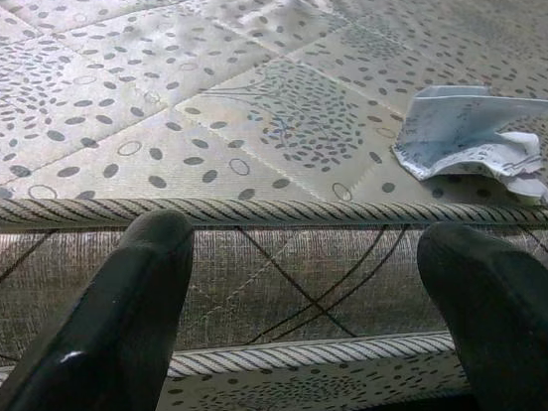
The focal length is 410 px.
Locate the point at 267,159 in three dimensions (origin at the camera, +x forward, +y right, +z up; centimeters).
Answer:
(19.9, -0.3, 2.3)

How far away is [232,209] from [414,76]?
197 millimetres

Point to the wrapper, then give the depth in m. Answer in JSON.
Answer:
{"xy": [474, 138], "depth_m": 0.214}

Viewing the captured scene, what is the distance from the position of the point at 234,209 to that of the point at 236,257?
2.0 centimetres

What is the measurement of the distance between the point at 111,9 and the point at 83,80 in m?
0.10

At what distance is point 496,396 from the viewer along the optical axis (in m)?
0.07

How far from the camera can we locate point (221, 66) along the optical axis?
0.25 meters

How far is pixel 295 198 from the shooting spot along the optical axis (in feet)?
0.60

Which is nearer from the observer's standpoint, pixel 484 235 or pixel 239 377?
pixel 484 235

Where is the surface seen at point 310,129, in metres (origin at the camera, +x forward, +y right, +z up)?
(0.223, 0.020, 0.042)

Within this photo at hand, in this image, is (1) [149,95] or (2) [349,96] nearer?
(1) [149,95]

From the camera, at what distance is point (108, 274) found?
0.07m

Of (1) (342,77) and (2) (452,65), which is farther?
(2) (452,65)

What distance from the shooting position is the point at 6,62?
218mm

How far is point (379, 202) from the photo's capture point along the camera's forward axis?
0.19 m

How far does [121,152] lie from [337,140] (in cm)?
11.0

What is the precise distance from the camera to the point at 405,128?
0.21m

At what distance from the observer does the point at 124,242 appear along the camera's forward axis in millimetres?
82
